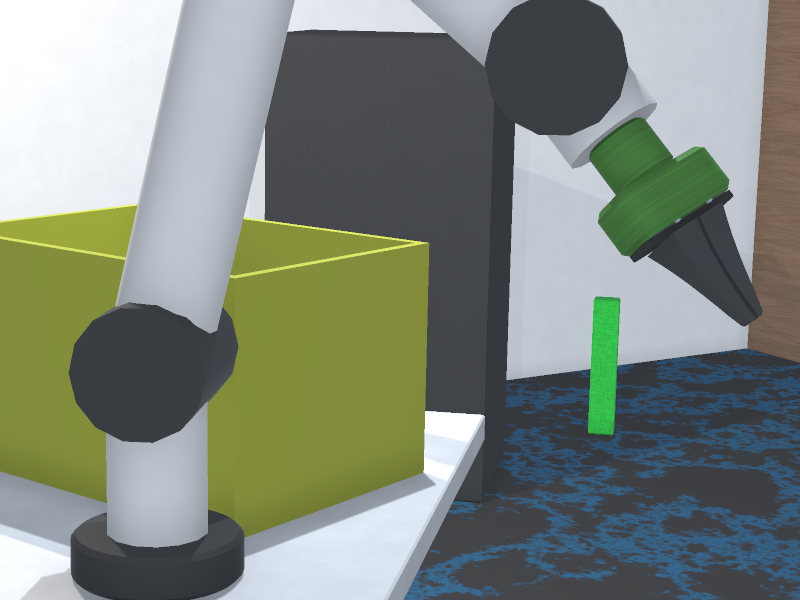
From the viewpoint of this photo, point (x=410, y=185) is 11.7 feet away.
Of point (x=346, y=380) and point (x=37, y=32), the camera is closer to point (x=346, y=380).
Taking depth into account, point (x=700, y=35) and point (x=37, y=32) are 6.9 feet apart.
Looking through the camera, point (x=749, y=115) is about 17.0 feet away.
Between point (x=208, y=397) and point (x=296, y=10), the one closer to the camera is point (x=208, y=397).
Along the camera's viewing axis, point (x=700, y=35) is 16.4 feet out.
